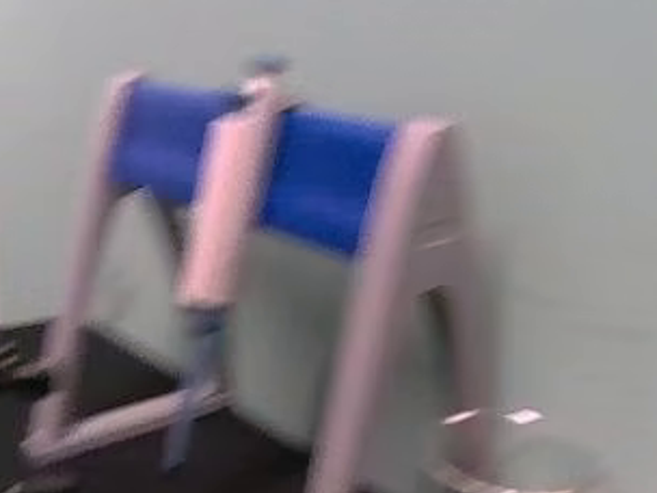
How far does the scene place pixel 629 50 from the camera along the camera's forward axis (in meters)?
0.415

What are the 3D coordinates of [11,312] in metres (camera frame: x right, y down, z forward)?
(-0.399, 0.085, 1.091)

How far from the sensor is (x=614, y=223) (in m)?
0.432

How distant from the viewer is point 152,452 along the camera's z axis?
637 millimetres

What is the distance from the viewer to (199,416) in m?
0.699

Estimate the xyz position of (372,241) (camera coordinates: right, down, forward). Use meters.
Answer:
(0.021, -0.002, 0.407)

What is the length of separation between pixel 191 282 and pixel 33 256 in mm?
604

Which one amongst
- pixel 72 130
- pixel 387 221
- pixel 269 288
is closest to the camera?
pixel 387 221

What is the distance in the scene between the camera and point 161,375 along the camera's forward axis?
30.82 inches

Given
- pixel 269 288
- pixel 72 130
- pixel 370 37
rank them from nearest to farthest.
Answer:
pixel 370 37, pixel 269 288, pixel 72 130

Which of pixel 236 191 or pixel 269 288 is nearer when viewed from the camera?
pixel 236 191

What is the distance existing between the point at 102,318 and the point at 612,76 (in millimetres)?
626

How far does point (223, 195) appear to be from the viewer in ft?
1.518

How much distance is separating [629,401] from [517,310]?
83 millimetres

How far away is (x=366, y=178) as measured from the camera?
428 mm

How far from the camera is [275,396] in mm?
682

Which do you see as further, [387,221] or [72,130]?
[72,130]

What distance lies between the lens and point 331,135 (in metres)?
0.449

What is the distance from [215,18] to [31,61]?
0.348 meters

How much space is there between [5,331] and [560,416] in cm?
59.9

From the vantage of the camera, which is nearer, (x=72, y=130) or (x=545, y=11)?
(x=545, y=11)

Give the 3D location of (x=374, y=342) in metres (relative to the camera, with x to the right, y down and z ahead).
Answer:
(0.022, 0.046, 0.402)

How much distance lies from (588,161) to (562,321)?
3.50 inches
